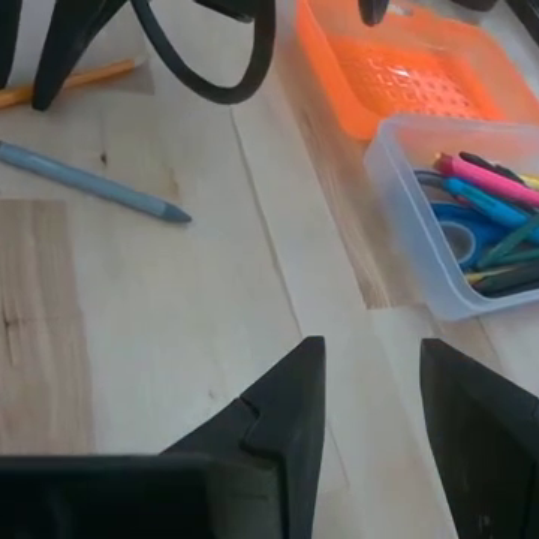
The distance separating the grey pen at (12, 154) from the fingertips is 8 inches.
